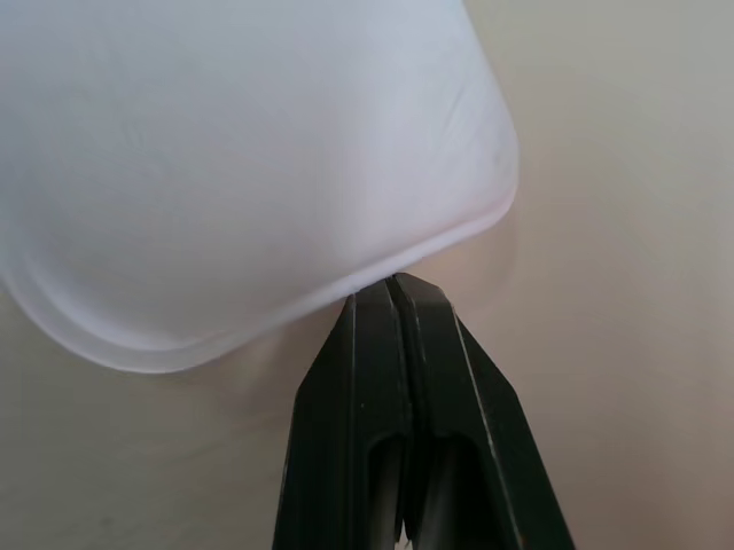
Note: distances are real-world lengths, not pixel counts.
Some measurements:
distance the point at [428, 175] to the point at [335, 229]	22 mm
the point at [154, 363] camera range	79 mm
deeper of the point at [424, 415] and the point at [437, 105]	the point at [437, 105]
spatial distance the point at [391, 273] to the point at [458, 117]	37 mm
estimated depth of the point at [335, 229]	82 mm
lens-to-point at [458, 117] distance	94 mm
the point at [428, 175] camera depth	89 mm
